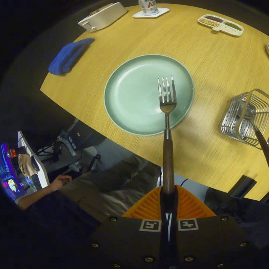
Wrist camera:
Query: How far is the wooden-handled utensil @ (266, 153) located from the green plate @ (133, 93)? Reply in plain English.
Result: Between the wooden-handled utensil @ (266, 153) and the green plate @ (133, 93), the distance is 12.2 in.
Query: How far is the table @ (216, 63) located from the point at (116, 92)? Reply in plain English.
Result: Between the table @ (216, 63) and the point at (116, 92), the distance is 10.7 in.
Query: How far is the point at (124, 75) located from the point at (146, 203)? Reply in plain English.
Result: Between the point at (124, 75) and the point at (146, 203), the distance is 12.3 in.
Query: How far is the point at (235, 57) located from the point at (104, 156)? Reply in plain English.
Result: Between the point at (235, 57) and the point at (104, 156), the distance is 61.3 in.
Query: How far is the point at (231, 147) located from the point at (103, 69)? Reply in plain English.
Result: Between the point at (231, 147) and the point at (103, 69), the distance is 17.3 in.
